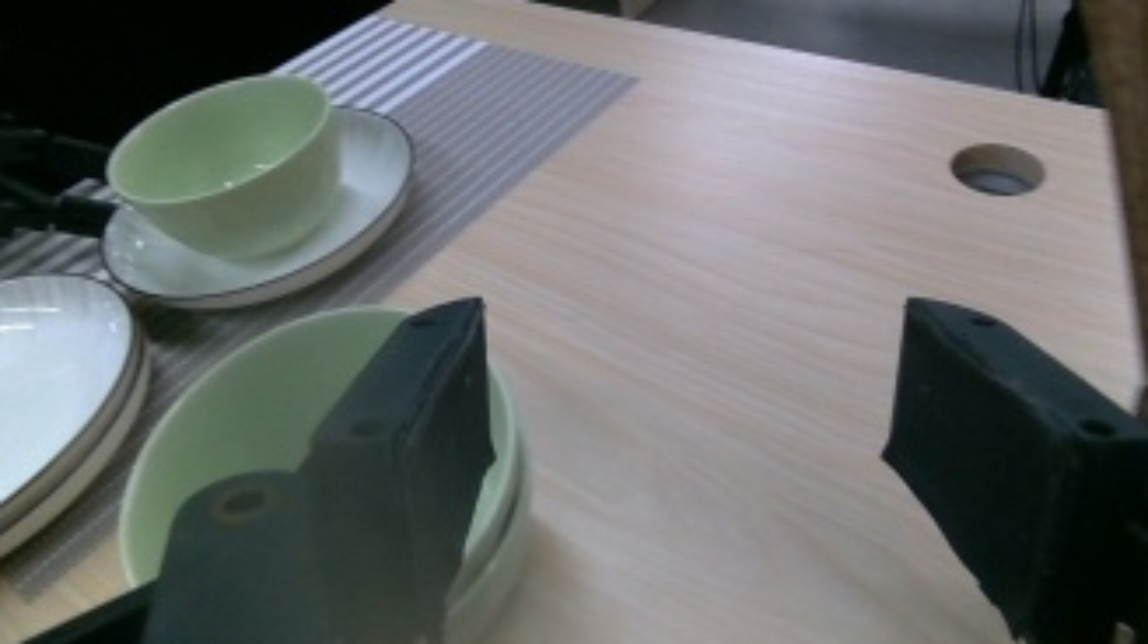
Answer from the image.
Give me the range from the camera to the bowl at pixel (236, 124).
1: 0.22 metres
2: 0.46 metres
Answer: 2
Teleop here, how wide is the bowl at pixel (236, 124) so I can set the jaws?
1: 0.23 metres
2: 0.91 metres
3: 0.45 metres
4: 0.11 metres
Answer: 4
I'm wondering how far the bowl at pixel (236, 124) is from the plate at pixel (15, 376).
1: 0.41 metres
2: 0.27 metres
3: 0.18 metres
4: 0.62 metres
Answer: 3
